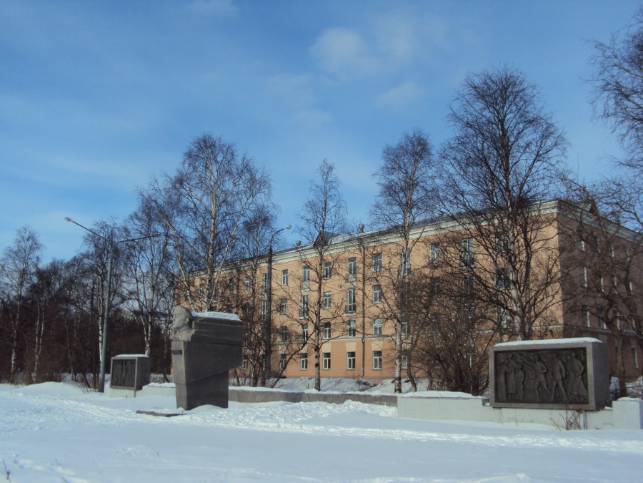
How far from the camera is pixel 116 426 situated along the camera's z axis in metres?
13.9

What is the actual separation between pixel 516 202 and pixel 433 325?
509 cm

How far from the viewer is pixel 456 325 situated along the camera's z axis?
66.0 feet

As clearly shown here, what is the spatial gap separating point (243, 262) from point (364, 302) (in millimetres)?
13123

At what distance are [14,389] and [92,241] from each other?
37.9 feet

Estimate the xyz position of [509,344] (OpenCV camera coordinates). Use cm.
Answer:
(459, 252, 1462)

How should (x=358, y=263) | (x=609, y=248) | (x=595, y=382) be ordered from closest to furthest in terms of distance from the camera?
(x=595, y=382) < (x=609, y=248) < (x=358, y=263)

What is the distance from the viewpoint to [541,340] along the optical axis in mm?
14227

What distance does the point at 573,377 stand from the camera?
13.4 metres

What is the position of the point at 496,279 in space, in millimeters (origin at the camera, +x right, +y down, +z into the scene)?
(6200, 1344, 21219)

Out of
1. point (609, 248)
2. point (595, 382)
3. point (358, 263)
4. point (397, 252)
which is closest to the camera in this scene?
point (595, 382)

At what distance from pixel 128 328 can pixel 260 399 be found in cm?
4047

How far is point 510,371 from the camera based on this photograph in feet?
47.5

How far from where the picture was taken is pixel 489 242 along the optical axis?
1992cm

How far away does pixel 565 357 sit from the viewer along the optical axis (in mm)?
13625

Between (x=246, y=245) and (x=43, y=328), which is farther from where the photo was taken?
(x=43, y=328)

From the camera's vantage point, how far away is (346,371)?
47.8 meters

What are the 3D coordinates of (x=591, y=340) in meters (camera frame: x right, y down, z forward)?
(6.00, 2.20, 13.26)

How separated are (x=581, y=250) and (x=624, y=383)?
4710 mm

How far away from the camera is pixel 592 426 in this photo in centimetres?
1281

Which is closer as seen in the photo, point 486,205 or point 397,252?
point 486,205

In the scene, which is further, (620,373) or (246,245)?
(246,245)

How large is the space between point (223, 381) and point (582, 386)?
1012 centimetres
